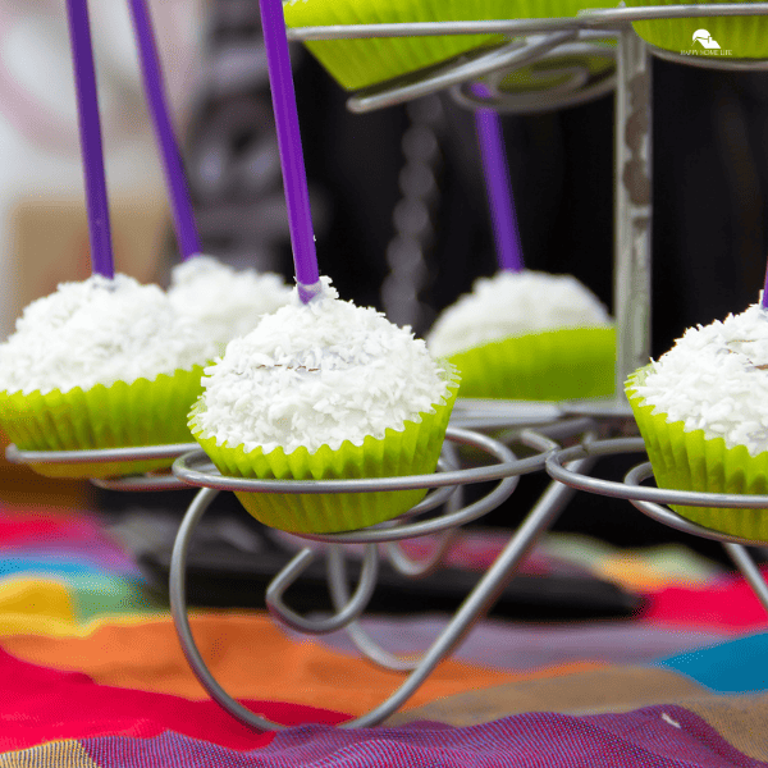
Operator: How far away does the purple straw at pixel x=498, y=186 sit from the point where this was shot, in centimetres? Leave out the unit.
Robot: 48.5
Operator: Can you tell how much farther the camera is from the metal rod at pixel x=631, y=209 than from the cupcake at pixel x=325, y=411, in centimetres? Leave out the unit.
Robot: 6.6
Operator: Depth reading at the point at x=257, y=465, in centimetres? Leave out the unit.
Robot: 32.9
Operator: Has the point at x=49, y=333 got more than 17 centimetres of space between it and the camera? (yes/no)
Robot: yes
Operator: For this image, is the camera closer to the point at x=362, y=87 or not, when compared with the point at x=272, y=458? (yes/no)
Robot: no
